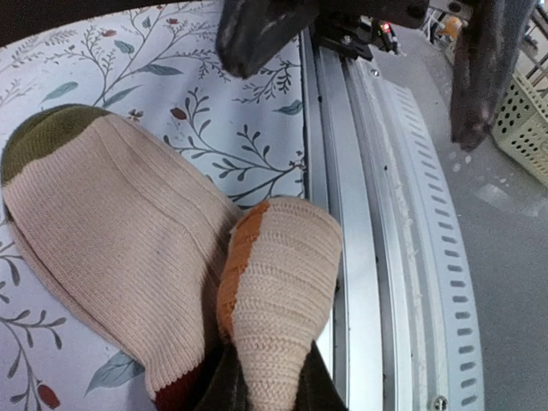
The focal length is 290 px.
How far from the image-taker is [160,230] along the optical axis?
10.9 centimetres

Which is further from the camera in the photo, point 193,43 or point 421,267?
point 193,43

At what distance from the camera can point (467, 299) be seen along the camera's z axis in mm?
157

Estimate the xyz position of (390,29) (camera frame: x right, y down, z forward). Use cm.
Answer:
(17.9, -25.7, 36.1)

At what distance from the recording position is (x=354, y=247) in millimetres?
150

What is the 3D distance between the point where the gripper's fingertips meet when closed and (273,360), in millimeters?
27

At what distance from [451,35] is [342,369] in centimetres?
65.0

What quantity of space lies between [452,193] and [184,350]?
0.725 ft

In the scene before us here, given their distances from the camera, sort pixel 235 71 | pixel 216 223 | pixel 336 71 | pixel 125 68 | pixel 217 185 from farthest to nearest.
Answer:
pixel 336 71, pixel 125 68, pixel 217 185, pixel 216 223, pixel 235 71

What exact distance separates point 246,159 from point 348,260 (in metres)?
0.076

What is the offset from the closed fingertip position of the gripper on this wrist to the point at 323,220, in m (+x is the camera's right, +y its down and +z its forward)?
(0.017, -0.045, 0.004)

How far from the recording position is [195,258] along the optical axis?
0.109 metres

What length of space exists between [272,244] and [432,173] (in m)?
0.180

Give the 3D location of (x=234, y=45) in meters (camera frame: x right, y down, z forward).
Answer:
(-0.010, -0.041, 0.070)

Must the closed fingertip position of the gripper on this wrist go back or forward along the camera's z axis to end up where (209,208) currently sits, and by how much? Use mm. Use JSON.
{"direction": "forward", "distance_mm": 28}

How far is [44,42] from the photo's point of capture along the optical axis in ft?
0.493

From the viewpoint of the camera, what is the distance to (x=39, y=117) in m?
0.110

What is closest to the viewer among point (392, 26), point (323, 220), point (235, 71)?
point (235, 71)

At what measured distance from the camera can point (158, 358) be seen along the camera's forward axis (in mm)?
87

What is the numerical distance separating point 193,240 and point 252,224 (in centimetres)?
2.8

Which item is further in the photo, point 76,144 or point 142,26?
point 142,26

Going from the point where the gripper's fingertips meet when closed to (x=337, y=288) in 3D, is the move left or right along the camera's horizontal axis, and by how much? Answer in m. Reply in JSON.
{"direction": "right", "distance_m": 0.032}

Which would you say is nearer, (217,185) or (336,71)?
(217,185)

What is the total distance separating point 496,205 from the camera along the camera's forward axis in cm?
23.1

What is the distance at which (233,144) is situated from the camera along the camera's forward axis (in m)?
0.157

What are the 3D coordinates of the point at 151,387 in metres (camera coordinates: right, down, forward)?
(-0.040, 0.062, 0.078)

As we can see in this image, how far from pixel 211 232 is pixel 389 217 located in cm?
11.0
